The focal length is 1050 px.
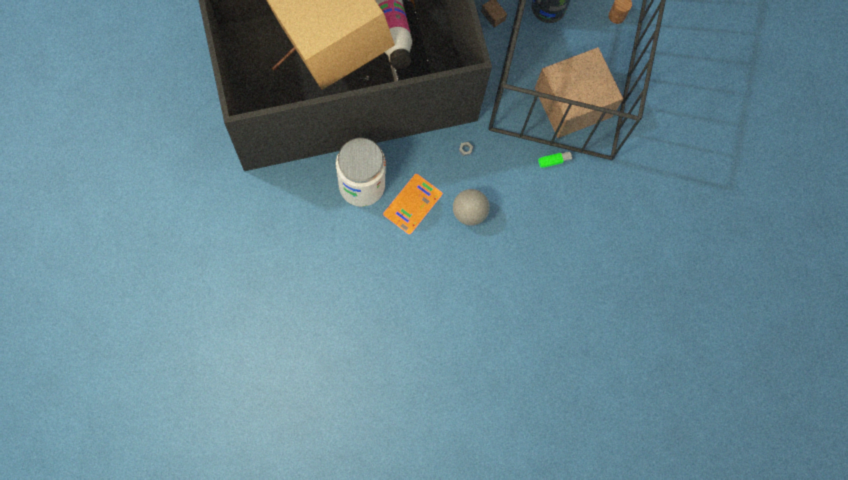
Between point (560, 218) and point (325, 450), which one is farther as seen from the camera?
point (560, 218)

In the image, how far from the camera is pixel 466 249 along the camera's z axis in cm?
163.7

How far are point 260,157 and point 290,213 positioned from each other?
0.100 m

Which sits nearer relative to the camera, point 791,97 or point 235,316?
point 235,316

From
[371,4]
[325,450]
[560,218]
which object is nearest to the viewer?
[371,4]

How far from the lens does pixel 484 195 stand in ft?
5.297

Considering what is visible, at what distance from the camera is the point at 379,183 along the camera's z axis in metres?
1.564

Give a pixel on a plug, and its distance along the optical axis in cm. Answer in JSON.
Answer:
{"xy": [554, 159], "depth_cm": 166.5}

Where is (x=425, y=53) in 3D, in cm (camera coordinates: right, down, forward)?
(0.2, -29.4, 165.5)

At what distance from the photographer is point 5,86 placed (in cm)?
166.8

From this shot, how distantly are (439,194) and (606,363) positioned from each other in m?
0.367

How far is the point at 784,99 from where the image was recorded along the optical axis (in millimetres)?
1720

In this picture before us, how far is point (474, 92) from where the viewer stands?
1.557m

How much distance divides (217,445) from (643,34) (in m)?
0.913

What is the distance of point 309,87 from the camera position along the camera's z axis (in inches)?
66.38

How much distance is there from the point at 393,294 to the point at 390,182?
0.180 meters

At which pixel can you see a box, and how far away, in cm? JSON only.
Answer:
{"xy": [581, 86], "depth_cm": 162.1}

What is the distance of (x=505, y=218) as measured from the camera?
5.418ft

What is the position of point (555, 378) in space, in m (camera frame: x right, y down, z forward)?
(0.199, 0.210, 1.595)
